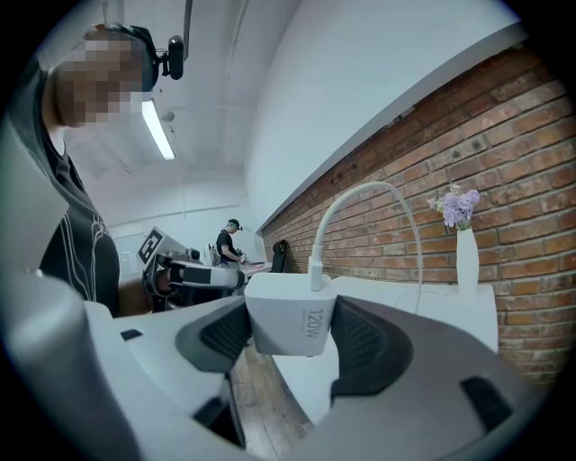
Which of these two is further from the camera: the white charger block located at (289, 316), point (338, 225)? point (338, 225)
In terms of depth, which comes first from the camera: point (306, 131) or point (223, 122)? point (306, 131)
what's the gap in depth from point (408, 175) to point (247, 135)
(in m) 1.827
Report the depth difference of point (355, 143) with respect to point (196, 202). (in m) -2.120
